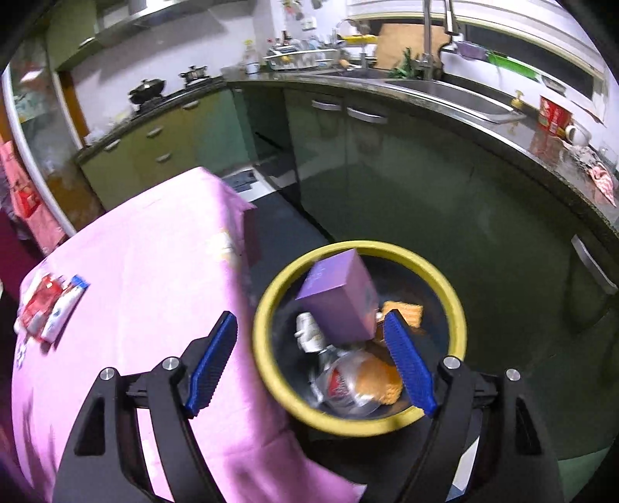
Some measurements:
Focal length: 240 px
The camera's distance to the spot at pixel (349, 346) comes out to 10.3 inches.
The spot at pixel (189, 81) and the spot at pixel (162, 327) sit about 78.7 inches from each other.
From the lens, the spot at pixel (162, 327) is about 8.1 inches away.
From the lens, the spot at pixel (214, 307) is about 8.5 inches away.
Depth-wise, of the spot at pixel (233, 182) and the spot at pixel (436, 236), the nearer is the spot at pixel (436, 236).
